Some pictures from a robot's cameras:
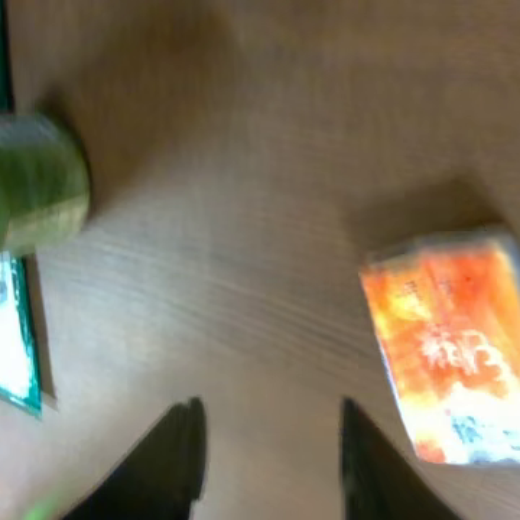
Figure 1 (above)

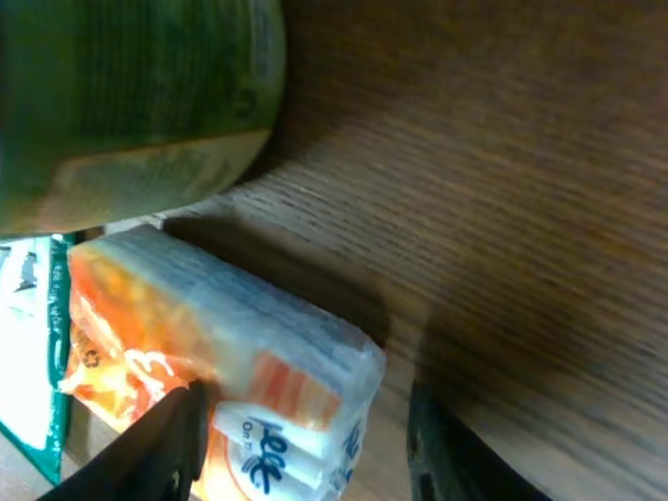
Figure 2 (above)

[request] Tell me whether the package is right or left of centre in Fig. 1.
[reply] Right.
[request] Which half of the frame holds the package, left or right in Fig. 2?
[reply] Left.
